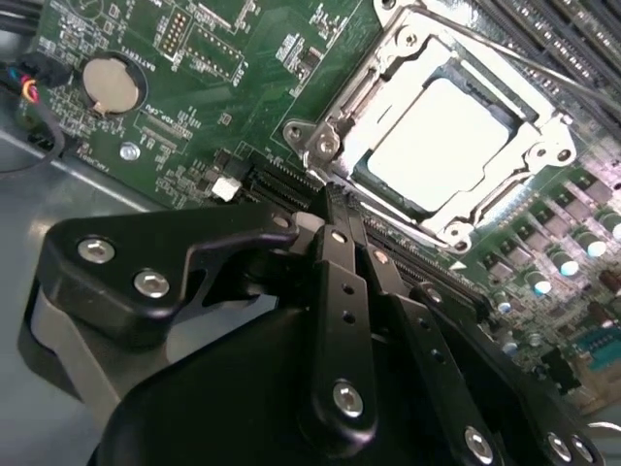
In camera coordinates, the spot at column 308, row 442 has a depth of 6.1 centimeters.
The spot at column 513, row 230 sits 17.6 centimeters from the camera.
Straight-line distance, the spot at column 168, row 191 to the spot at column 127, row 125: 3.2 centimeters.
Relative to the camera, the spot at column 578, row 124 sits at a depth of 14.8 centimeters.
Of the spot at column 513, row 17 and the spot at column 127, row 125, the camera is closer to the spot at column 513, row 17.
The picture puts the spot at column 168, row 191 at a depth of 17.0 centimeters.
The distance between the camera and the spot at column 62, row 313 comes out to 6.8 centimeters.
